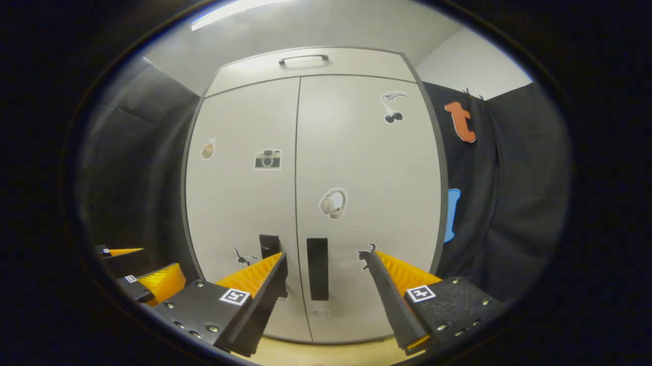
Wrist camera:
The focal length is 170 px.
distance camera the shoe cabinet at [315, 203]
Close to 21.9 centimeters.

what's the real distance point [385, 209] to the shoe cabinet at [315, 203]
9.6 centimeters

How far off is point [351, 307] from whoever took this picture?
It's roughly 21.2 centimeters from the lens.

